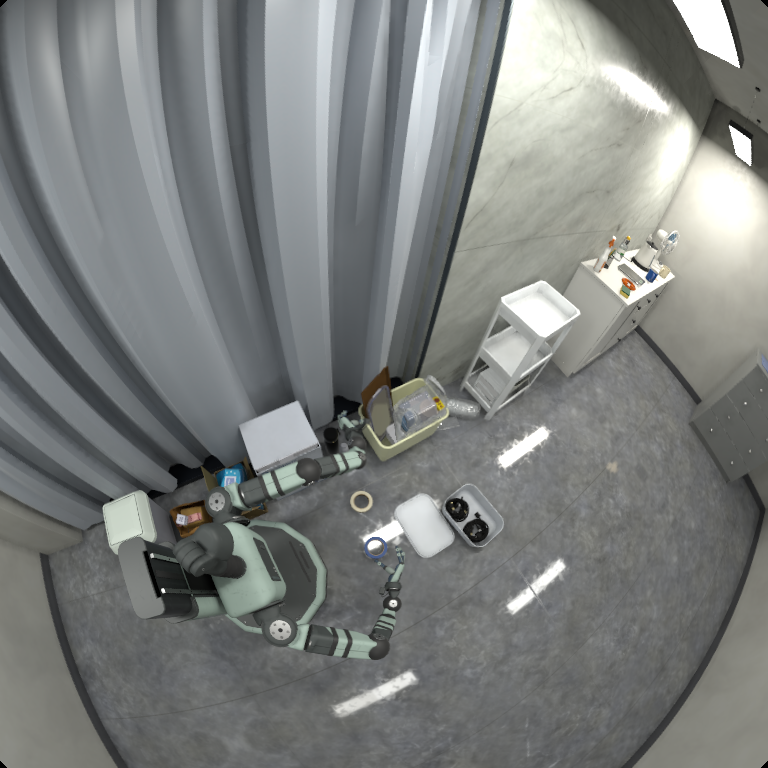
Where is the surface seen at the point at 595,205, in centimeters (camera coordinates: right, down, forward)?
(114.3, -96.4, 130.6)

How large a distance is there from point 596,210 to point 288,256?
164.6 cm

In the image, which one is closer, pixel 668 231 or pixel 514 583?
pixel 514 583

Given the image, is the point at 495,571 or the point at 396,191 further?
the point at 495,571

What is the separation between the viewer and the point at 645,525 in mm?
1546

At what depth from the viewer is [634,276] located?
1745 millimetres

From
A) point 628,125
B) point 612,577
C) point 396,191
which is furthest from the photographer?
point 612,577

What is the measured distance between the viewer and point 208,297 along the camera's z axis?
90.7cm

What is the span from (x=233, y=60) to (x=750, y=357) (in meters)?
3.775

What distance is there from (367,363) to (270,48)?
51.70 inches

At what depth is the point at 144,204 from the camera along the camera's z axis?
511 millimetres

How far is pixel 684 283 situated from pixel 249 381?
140.90 inches

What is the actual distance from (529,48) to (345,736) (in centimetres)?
271.6

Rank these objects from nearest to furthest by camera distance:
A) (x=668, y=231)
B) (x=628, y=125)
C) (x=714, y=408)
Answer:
1. (x=628, y=125)
2. (x=714, y=408)
3. (x=668, y=231)

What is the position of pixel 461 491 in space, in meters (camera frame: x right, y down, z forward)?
(0.417, 0.579, 1.648)

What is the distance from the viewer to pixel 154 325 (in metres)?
0.756

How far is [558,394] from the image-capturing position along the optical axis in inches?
82.78

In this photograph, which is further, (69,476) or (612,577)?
(612,577)

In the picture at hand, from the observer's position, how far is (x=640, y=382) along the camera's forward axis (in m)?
2.276

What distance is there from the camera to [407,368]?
1.859m

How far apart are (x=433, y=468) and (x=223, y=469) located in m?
1.108

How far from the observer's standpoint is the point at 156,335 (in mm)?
780

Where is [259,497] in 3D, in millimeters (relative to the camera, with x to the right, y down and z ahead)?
(-375, 342, 888)
